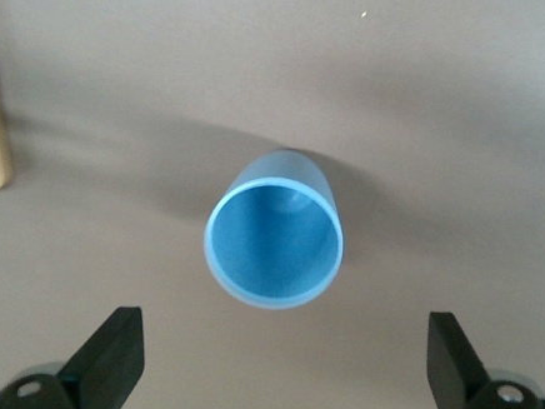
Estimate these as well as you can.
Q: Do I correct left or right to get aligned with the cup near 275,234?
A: left
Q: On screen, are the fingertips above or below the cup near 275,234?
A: below
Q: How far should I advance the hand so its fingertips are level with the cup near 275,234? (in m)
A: 0.185
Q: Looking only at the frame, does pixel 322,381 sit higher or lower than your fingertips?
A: lower
